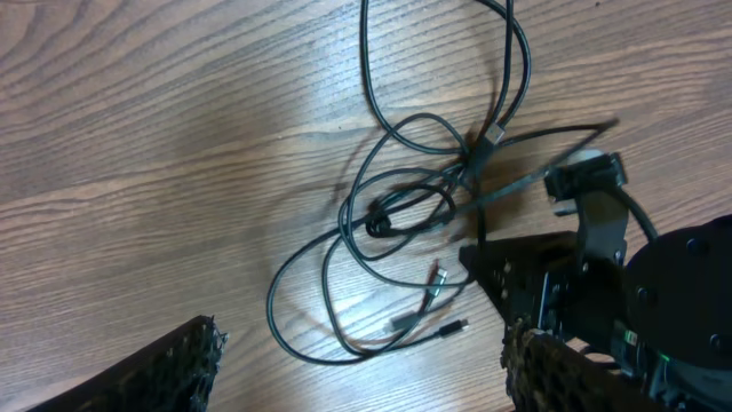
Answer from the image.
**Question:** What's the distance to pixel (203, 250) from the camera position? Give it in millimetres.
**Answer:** I'd say 314 millimetres.

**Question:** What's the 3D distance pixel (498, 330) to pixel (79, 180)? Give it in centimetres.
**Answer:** Close to 40.4 centimetres.

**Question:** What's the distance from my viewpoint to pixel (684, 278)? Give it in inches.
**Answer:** 5.7 inches, roughly.

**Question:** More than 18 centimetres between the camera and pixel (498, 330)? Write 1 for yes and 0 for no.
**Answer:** 1

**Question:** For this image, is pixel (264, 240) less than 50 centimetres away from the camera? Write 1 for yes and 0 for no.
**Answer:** 1

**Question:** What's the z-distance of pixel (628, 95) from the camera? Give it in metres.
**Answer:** Roughly 0.339 metres.

